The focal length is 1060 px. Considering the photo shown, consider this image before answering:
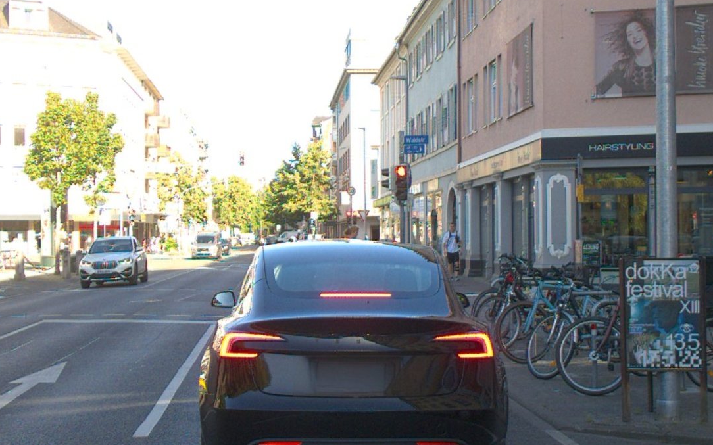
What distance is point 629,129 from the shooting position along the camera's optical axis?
27.0 metres

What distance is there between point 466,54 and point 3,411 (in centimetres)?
3137

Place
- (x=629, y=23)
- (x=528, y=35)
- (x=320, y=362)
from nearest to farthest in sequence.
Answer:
(x=320, y=362) < (x=629, y=23) < (x=528, y=35)

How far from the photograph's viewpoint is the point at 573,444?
25.3ft

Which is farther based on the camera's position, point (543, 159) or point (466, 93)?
point (466, 93)

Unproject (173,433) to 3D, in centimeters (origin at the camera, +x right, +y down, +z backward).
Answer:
(-142, 155, -815)

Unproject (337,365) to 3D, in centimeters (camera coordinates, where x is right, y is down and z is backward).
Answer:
(-10, 74, -574)

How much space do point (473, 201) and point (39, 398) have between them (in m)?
28.7

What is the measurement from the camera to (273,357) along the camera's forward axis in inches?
227

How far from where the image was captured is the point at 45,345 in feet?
48.8

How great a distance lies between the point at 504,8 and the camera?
32261 mm

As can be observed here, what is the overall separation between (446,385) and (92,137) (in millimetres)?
40237

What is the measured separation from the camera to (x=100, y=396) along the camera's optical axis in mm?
10017

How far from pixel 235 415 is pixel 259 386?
0.25 metres

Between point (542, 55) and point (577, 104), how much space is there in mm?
1537

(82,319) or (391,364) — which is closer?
(391,364)

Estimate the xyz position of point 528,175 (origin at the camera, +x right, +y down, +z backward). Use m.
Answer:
(4.88, -1.28, -30.41)

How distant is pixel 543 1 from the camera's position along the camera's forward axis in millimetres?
27695

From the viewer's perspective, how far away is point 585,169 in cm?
2761

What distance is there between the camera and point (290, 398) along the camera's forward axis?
570 centimetres

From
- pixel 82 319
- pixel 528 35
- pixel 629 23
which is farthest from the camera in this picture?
pixel 528 35

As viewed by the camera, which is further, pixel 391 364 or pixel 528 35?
pixel 528 35

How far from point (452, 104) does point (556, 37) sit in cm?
1488
